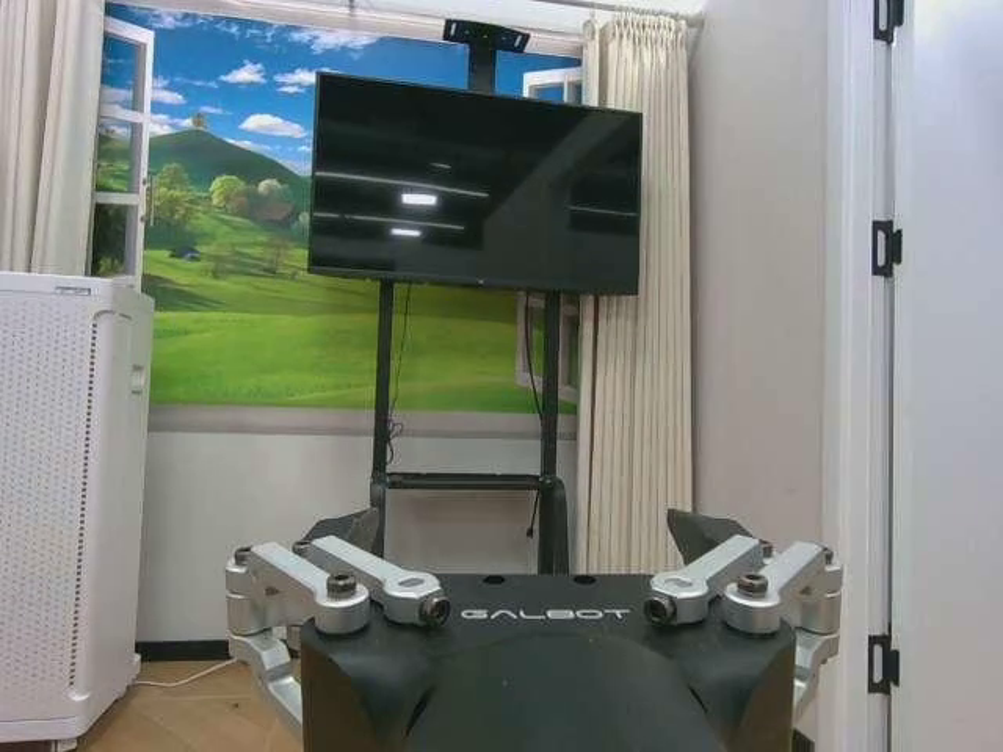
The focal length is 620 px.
How far off is the television seen at 474,185 from whoever took this picture? A rough figure will do.
1.7 metres
Quick question, how long is the television seen at 474,185? A rough figure will do.
1.0 metres
How wide does the television seen at 474,185 measure? A rough figure will do.
0.5 metres
